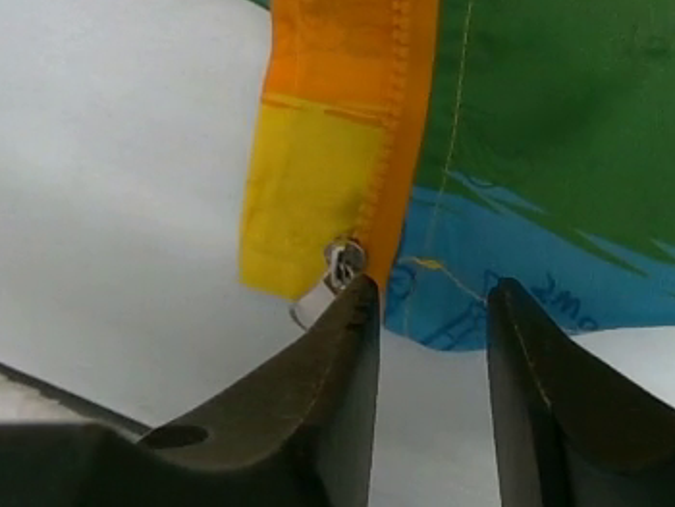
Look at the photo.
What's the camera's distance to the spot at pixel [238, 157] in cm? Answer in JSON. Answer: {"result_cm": 18.2}
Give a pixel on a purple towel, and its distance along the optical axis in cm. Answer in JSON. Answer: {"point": null, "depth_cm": null}
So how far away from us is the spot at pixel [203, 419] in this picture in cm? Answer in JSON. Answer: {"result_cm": 8.5}
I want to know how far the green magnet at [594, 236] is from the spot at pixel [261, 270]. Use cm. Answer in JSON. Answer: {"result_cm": null}
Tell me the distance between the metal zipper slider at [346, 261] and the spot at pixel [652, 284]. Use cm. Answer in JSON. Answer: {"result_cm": 6.9}
